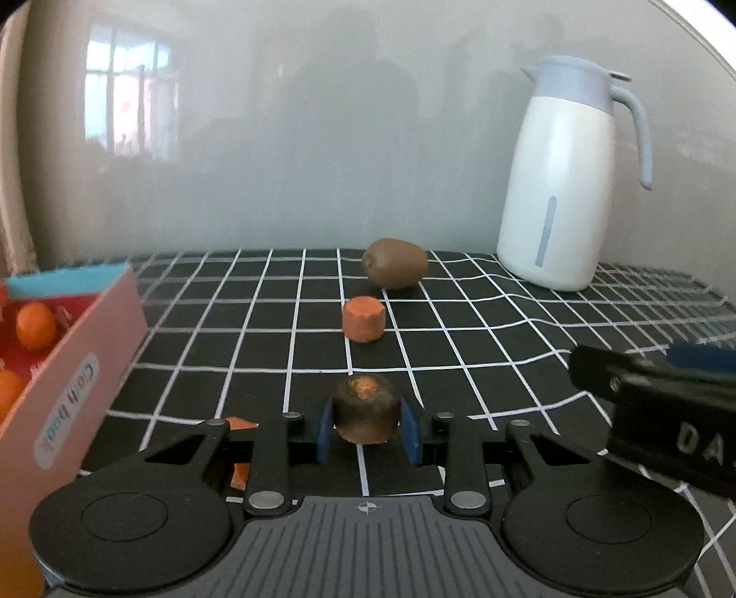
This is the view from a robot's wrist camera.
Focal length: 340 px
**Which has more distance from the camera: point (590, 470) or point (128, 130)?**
Point (128, 130), I'd say.

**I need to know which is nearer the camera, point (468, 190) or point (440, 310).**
I'd say point (440, 310).

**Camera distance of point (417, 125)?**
36 cm, roughly.

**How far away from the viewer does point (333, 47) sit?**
I'd say 31 cm.

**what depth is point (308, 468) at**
15 cm.

